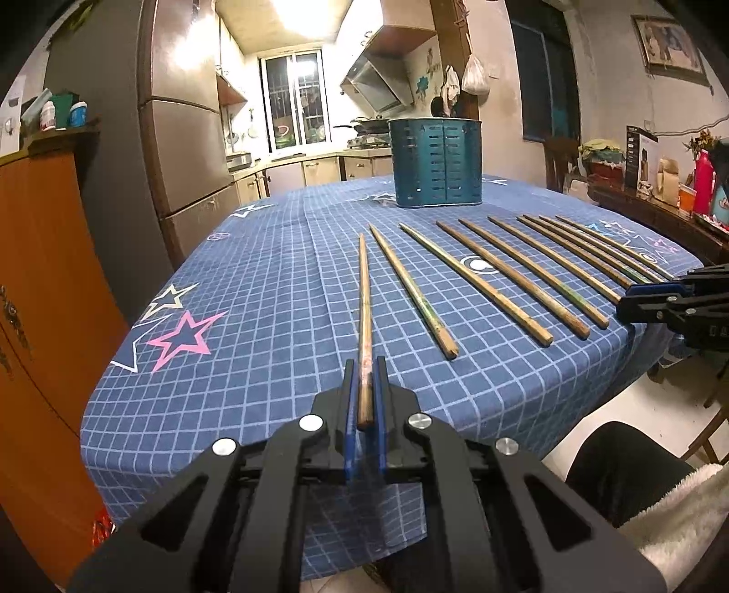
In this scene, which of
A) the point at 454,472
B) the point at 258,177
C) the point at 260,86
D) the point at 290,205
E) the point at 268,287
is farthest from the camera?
the point at 260,86

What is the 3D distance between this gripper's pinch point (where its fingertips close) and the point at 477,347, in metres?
0.062

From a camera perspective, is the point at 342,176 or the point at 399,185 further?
the point at 342,176

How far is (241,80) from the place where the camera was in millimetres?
2044

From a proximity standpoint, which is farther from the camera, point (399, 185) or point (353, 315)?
point (399, 185)

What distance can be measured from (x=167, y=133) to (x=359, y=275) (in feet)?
2.515

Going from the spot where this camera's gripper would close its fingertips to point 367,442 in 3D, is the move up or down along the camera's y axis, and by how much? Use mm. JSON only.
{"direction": "down", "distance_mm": 21}

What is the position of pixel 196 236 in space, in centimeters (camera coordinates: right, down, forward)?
(-52.1, -19.9, 72.8)

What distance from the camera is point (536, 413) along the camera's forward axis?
0.372 feet

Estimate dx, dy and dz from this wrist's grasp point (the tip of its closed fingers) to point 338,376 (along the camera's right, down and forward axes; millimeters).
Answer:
(-13, 2, 3)

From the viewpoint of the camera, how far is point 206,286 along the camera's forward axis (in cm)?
24.8

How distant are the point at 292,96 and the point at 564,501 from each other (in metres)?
3.827

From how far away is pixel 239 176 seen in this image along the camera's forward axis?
4.937 ft

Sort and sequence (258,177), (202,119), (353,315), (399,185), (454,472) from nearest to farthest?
1. (454,472)
2. (353,315)
3. (399,185)
4. (202,119)
5. (258,177)

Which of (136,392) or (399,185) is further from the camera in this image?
(399,185)

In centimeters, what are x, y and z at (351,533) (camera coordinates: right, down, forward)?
(-0.8, 12.7, 11.4)

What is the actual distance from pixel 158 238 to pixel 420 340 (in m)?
0.793

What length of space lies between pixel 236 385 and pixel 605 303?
0.831 ft

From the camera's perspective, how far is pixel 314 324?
17.4 cm

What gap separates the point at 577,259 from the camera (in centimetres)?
21.8

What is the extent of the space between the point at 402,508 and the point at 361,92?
10.231ft

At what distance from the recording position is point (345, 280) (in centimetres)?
22.3

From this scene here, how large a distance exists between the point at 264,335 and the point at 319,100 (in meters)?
3.711

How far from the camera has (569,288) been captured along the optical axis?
17.6 cm

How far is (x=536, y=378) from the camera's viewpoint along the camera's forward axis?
11.3cm

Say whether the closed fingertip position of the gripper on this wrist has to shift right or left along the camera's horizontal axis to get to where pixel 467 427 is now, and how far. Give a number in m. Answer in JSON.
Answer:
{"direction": "right", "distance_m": 0.043}

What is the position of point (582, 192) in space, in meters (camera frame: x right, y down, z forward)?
(1.425, -0.720, 1.329)
